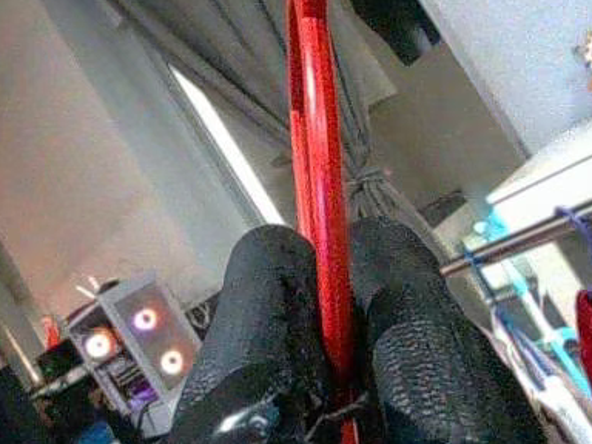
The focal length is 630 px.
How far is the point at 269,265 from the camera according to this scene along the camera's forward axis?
0.08 meters

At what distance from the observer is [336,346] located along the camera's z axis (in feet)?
0.24

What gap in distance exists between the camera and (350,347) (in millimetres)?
74

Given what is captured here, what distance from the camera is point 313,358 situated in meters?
0.07

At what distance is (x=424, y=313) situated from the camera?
6.9 cm

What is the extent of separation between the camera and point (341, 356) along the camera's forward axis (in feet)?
0.24

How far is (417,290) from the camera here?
74 mm
